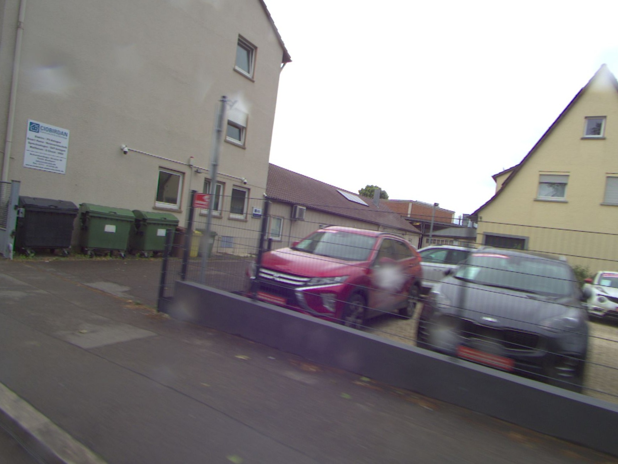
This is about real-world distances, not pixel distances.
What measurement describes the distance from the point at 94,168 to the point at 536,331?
12176 millimetres

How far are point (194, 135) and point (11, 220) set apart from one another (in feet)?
23.0

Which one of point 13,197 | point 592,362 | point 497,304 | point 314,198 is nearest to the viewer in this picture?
point 497,304

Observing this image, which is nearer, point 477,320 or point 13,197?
point 477,320

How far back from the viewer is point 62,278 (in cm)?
789

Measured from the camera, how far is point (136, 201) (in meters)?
12.9

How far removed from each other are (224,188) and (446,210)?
173ft

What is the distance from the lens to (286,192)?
78.4 ft

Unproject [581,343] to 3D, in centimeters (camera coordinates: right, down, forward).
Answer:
(251, 99, 341)

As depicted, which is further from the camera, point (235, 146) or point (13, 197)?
point (235, 146)

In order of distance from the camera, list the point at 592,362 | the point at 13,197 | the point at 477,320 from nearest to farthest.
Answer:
the point at 477,320 < the point at 592,362 < the point at 13,197

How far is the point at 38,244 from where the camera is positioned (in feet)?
32.2

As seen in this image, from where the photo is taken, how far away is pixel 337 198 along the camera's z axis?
32.5 meters

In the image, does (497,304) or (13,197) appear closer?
(497,304)

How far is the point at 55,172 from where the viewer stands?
1090 centimetres

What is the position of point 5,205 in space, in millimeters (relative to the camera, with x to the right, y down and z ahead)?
(-7697, -640, 9921)

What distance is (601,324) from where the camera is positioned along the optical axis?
35.5ft

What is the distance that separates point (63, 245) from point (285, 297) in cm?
804

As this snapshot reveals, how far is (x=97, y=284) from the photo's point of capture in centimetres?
764

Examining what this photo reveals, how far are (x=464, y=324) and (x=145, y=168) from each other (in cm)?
1193

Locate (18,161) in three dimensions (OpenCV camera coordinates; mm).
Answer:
(-7537, -1766, 10179)

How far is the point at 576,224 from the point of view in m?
17.0

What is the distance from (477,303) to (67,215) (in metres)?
10.3
